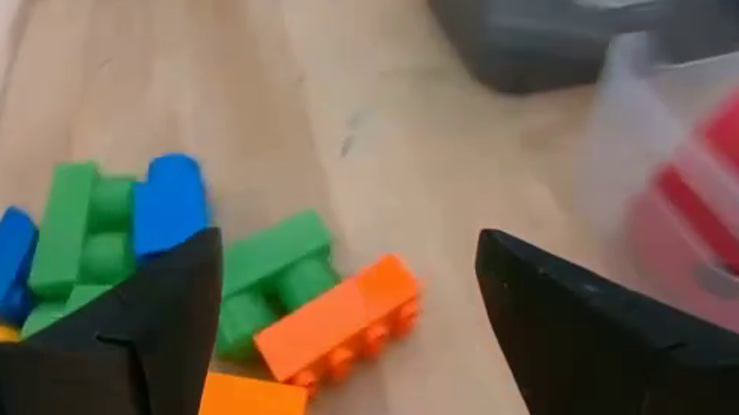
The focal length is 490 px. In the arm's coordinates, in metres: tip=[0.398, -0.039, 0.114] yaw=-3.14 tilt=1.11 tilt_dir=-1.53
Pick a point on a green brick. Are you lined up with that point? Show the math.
Green brick: pixel (273, 268)
Spot straight below the gripper: (356, 405)
Error right in the picture: about -0.030 m
Error up in the picture: about 0.042 m
Picture right, in the arm's axes = (cos(yaw), sin(yaw)) = (cos(-3.14), sin(-3.14)) = (-1.000, -0.002)
Picture up, in the arm's axes = (-sin(yaw), cos(yaw)) = (0.002, -1.000)
Move = error right * picture right + error up * picture up = -0.030 * (-1.000, -0.002) + 0.042 * (0.002, -1.000) = (0.030, -0.042) m
New position = tip + move = (0.398, -0.039) + (0.030, -0.042) = (0.428, -0.081) m
Length of the move = sqrt(0.030^2 + (-0.042)^2) = 0.052 m
Lined up (within 0.02 m)? 0.052 >= 0.02, so no
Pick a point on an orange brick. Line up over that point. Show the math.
Orange brick: pixel (338, 323)
Spot straight below the gripper: (356, 405)
Error right in the picture: about -0.006 m
Error up in the picture: about 0.019 m
Picture right, in the arm's axes = (cos(yaw), sin(yaw)) = (cos(-3.14), sin(-3.14)) = (-1.000, -0.002)
Picture up, in the arm's axes = (-sin(yaw), cos(yaw)) = (0.002, -1.000)
Move = error right * picture right + error up * picture up = -0.006 * (-1.000, -0.002) + 0.019 * (0.002, -1.000) = (0.006, -0.019) m
New position = tip + move = (0.398, -0.039) + (0.006, -0.019) = (0.404, -0.058) m
Length of the move = sqrt(0.006^2 + (-0.019)^2) = 0.01992 m
Lined up before the move (within 0.02 m)? 0.01992 < 0.02, so yes
